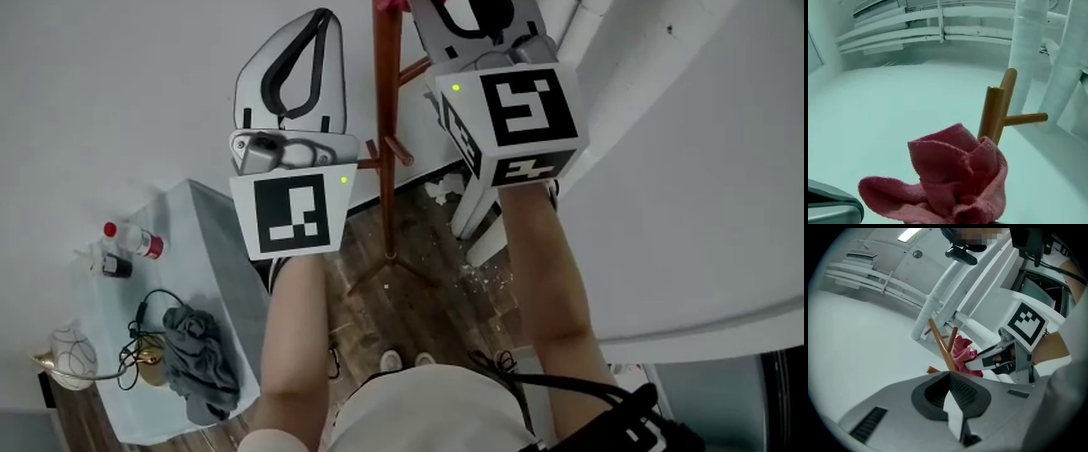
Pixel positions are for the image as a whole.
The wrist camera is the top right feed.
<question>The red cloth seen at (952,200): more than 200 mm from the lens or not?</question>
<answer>No</answer>
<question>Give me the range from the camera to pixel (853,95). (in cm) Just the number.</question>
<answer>120.7</answer>
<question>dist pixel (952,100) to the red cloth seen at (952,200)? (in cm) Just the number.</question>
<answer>81.1</answer>
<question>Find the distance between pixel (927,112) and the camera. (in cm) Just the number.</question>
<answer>81.4</answer>
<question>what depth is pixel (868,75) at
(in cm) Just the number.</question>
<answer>154.5</answer>
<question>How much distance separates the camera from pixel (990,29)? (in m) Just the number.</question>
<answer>1.071</answer>
